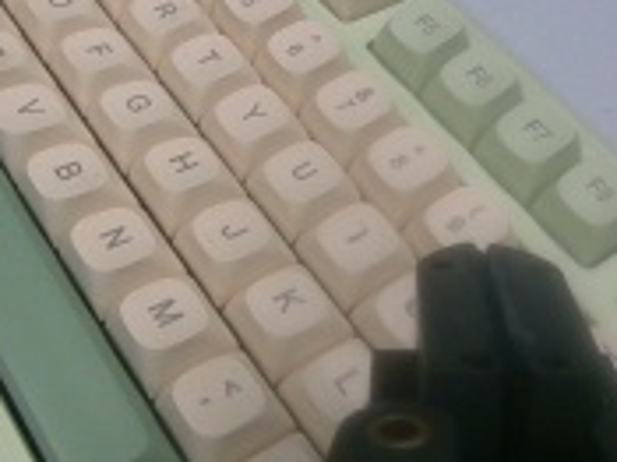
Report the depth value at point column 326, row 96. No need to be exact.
7 in
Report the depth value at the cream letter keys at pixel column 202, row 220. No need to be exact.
6 in
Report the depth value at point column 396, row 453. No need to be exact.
3 in
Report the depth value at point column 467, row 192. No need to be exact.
6 in
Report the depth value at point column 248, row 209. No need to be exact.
6 in
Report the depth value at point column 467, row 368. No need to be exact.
3 in
